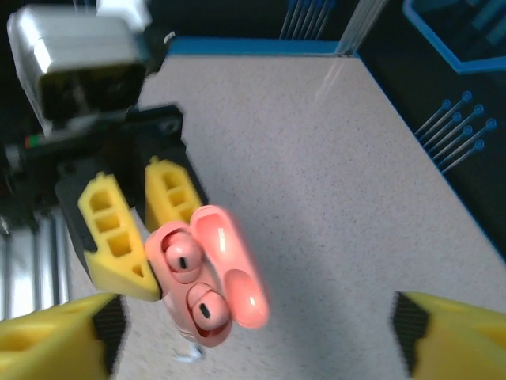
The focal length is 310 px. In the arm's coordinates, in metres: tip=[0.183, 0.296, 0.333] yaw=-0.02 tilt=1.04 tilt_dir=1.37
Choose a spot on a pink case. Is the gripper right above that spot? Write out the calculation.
Pink case: pixel (229, 271)
Going straight down, the gripper lands at: (221, 334)
Gap right in the image ≈ 0.000 m
Gap up in the image ≈ 0.025 m
Image right, in the arm's axes = (cos(yaw), sin(yaw)) = (cos(-0.02), sin(-0.02)) = (1.000, -0.020)
Image up, in the arm's axes = (-sin(yaw), cos(yaw)) = (0.020, 1.000)
Move = gap right × image right + gap up × image up = 0.000 × (1.000, -0.020) + 0.025 × (0.020, 1.000) = (0.001, 0.025) m
New position = tip + move = (0.183, 0.296) + (0.001, 0.025) = (0.184, 0.321) m
Distance to move = √(0.001² + 0.025²) = 0.025 m
Lined up (within 0.02 m)? 0.025 ≥ 0.02, so no
